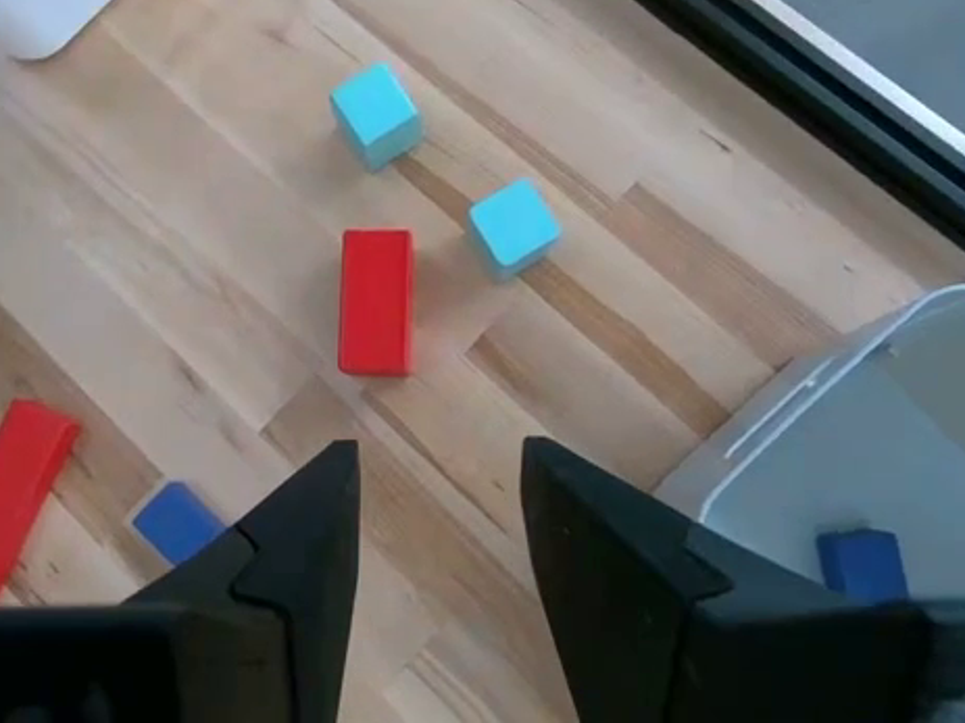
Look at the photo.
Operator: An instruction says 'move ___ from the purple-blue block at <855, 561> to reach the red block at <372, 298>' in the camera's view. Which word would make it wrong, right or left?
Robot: right
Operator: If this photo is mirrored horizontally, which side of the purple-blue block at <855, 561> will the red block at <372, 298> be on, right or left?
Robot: right
